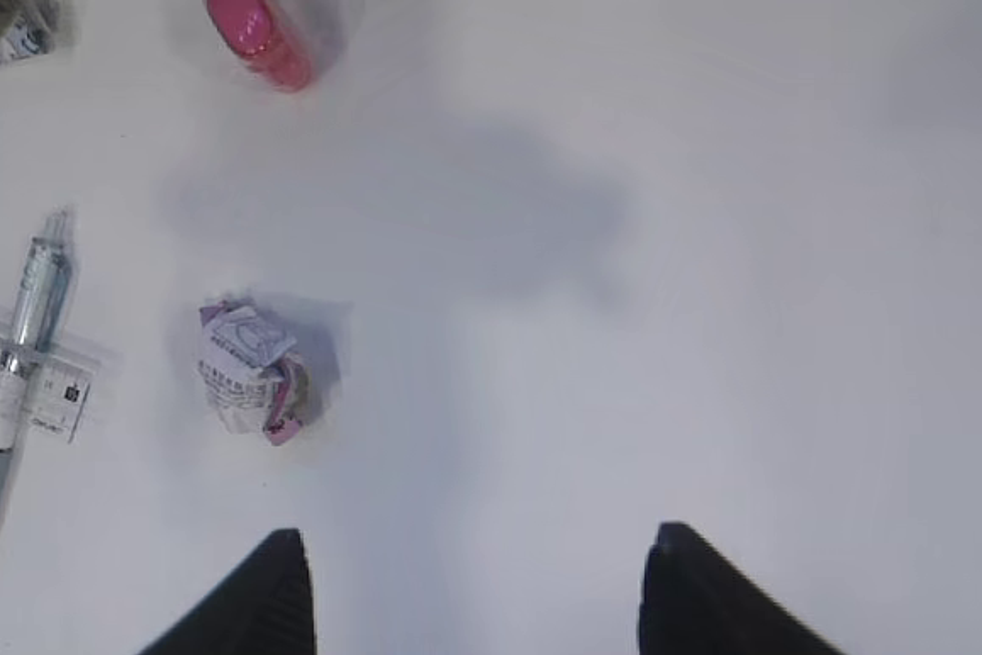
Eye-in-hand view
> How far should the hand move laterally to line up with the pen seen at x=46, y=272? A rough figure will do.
Left: 16 cm
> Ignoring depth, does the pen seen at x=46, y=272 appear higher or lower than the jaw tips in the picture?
Higher
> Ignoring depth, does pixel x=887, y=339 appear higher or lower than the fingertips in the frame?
Higher
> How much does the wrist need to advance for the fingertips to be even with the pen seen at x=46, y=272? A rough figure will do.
21 cm
